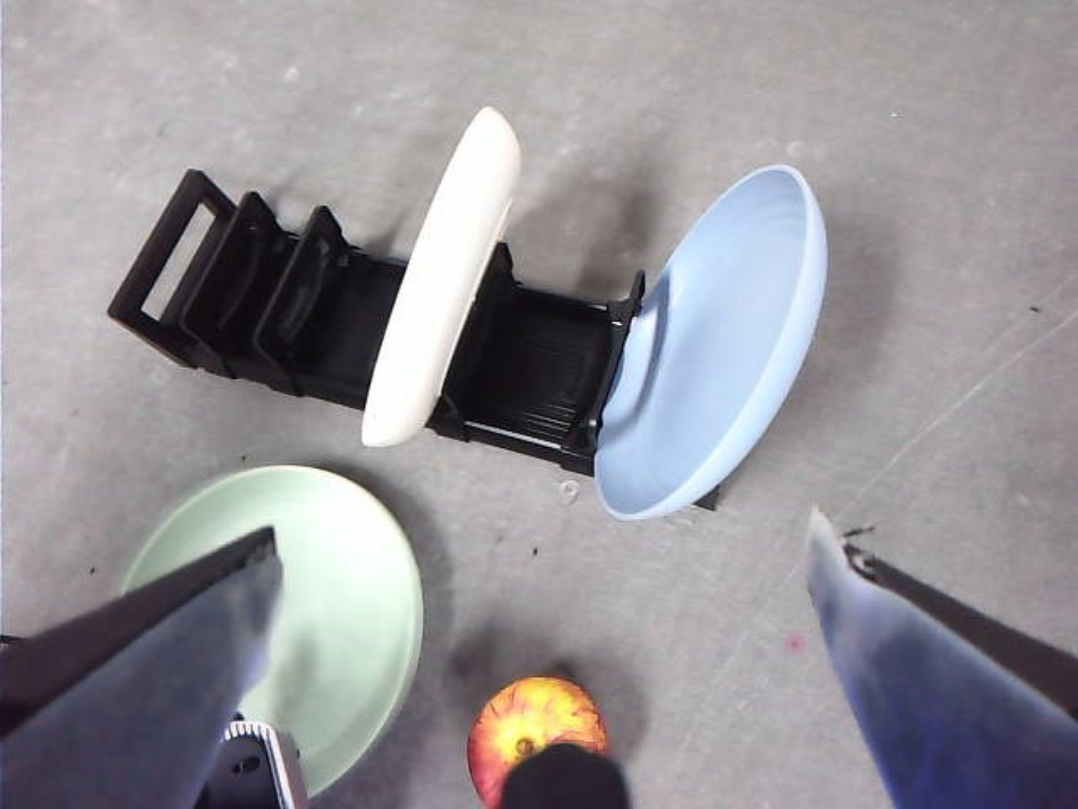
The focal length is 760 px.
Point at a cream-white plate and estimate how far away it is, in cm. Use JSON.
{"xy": [447, 278], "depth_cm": 34.1}
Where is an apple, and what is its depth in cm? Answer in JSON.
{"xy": [531, 727], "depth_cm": 37.1}
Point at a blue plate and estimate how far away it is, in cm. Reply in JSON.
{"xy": [716, 337], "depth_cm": 43.0}
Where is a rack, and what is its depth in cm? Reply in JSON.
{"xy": [305, 304], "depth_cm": 53.1}
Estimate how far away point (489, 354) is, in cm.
51.6
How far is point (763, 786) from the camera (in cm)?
40.5
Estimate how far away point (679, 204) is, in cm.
54.7
